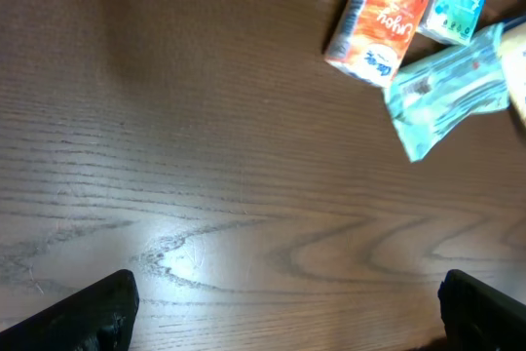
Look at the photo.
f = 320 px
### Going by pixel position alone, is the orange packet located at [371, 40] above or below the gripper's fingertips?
Above

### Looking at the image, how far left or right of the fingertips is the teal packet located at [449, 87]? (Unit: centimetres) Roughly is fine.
Right: 14 cm

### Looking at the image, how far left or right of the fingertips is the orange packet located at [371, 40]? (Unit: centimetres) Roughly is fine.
Right: 6 cm

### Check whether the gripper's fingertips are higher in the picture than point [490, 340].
Yes

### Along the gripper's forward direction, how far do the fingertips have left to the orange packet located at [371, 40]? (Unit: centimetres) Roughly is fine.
About 17 cm

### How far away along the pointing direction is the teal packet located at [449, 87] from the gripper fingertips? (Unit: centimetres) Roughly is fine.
About 20 cm

